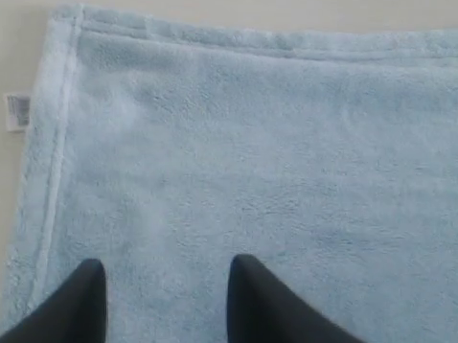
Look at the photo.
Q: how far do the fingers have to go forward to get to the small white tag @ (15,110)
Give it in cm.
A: 20.0 centimeters
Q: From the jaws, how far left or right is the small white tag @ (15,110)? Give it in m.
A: Left by 0.099 meters
